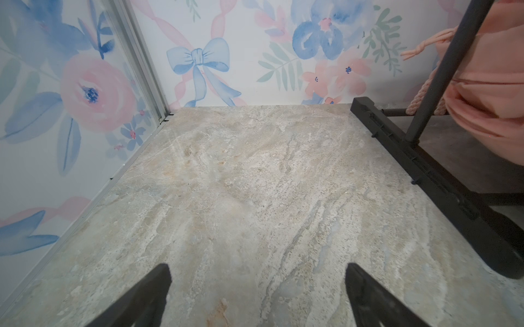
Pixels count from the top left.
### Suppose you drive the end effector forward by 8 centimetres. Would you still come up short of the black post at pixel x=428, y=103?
Yep.

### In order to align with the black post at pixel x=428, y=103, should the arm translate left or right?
Right.

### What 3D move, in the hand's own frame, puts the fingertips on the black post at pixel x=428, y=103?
20.2 centimetres right; 5.2 centimetres up; 16.3 centimetres forward.

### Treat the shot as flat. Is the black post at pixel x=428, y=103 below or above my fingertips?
Above.

